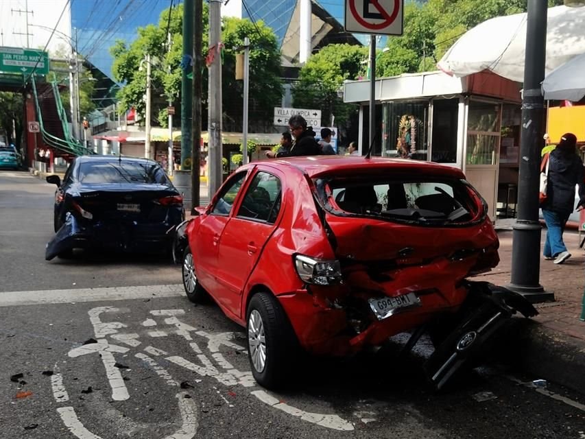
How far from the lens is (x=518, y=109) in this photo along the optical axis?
481 inches

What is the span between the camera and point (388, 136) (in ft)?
41.1

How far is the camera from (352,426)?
3.44 m

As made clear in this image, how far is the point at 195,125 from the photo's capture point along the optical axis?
12556 mm

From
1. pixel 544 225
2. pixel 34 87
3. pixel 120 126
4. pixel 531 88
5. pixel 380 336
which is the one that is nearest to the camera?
pixel 380 336

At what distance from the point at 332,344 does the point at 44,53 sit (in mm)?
47122

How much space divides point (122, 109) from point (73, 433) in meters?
45.0

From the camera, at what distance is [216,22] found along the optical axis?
1265 centimetres

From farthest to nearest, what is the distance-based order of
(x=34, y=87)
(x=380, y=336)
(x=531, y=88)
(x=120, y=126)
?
(x=120, y=126), (x=34, y=87), (x=531, y=88), (x=380, y=336)

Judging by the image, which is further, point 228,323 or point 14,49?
point 14,49

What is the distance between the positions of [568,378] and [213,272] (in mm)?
2967

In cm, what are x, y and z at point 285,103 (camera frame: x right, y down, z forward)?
(-64, -1076, 5337)

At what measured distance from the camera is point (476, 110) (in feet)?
36.8

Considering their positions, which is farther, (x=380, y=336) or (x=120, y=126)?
(x=120, y=126)

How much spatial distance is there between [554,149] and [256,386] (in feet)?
18.9

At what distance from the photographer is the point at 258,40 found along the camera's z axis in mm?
43462

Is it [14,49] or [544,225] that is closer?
[544,225]

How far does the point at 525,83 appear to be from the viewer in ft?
17.5

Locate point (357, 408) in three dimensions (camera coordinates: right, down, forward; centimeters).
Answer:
(42, 123, 372)

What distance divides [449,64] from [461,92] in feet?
4.50

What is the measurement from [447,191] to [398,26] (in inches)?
104

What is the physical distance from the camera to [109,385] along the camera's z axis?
400 cm

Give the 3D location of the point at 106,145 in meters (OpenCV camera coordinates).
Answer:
(-20.09, -7.97, 61.88)
